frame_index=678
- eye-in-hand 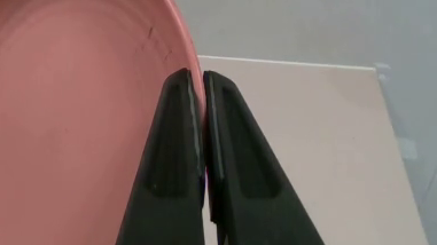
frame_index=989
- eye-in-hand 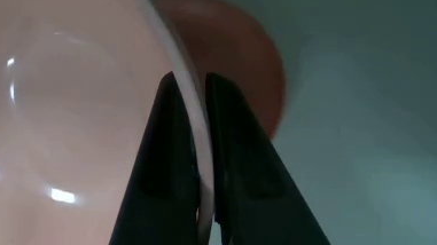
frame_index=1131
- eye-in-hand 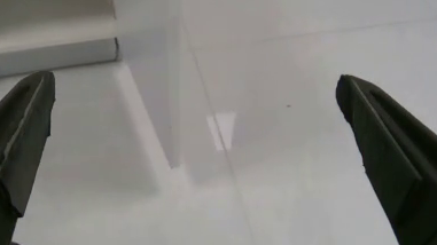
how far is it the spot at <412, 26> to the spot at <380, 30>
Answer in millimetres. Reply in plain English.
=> I'd say 102mm.
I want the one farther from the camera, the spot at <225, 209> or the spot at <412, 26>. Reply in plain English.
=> That would be the spot at <412, 26>.
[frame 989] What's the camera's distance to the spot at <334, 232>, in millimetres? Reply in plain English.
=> Looks like 235mm.
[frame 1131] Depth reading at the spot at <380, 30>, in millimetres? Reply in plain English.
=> 1153mm.
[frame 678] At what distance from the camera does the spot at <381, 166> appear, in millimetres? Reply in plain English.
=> The spot at <381, 166> sits about 594mm away.
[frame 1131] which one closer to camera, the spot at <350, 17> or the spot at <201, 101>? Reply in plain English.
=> The spot at <201, 101>.
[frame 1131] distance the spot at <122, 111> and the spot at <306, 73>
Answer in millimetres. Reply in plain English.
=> Straight line: 496mm.
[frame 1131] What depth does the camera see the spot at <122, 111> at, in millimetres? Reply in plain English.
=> It's about 907mm away.
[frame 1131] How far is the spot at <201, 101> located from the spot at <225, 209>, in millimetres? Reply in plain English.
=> Looks like 285mm.
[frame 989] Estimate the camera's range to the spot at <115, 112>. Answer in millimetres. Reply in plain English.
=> Its depth is about 159mm.
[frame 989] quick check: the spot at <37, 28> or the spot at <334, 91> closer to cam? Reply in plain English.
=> Should be the spot at <37, 28>.
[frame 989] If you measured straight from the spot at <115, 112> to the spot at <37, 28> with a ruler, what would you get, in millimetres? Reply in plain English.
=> Approximately 50mm.
